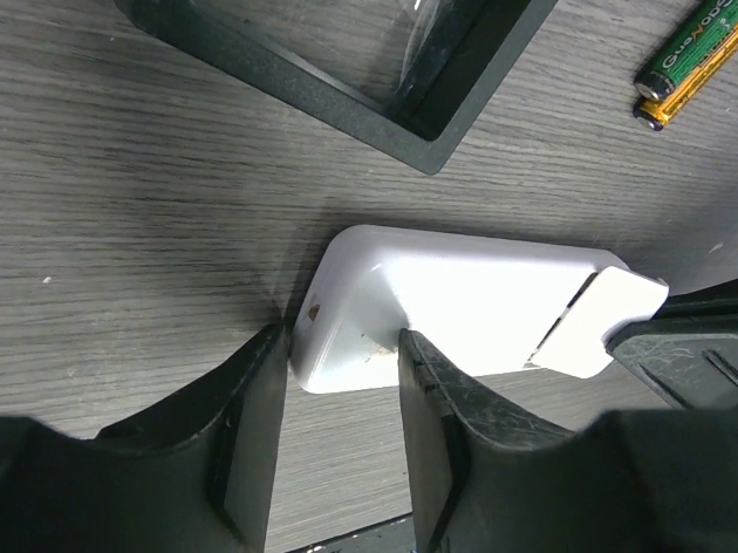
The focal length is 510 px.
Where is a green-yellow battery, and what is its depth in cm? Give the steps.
Position in the image: (705, 28)
Edge pixels: (682, 25), (709, 50)
Size in the image = √((709 − 682)² + (50 − 25)²) = 37 px
Real size ≈ 1.1 cm
Depth = focal length × real size / size in the image = 510 × 1.1 / 37 = 15.2 cm
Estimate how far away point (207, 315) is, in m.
0.137
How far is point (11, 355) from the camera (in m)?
0.118
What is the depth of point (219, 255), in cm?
12.6
